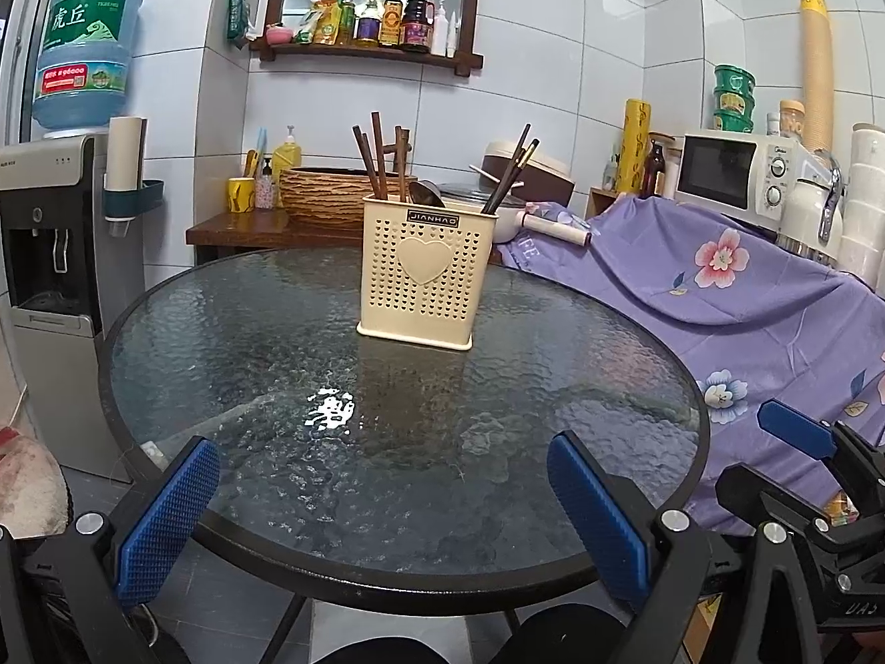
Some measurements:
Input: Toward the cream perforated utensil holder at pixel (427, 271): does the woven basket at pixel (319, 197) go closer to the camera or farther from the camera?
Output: closer
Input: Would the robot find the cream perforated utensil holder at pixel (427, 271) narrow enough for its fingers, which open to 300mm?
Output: Yep.
